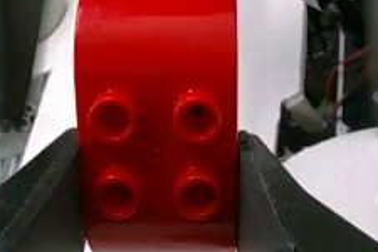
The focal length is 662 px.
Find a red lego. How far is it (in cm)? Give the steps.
Position in the image: (157, 103)
Edge pixels: (78, 114), (237, 114)
Size in the image = 237 - 78 = 159 px
Actual size ≈ 3.1 cm
Depth = focal length × actual size / size in the image = 662 × 3.1 / 159 = 12.9 cm
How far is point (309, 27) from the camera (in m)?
0.586
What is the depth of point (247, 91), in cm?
59.5
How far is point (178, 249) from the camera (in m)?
0.136
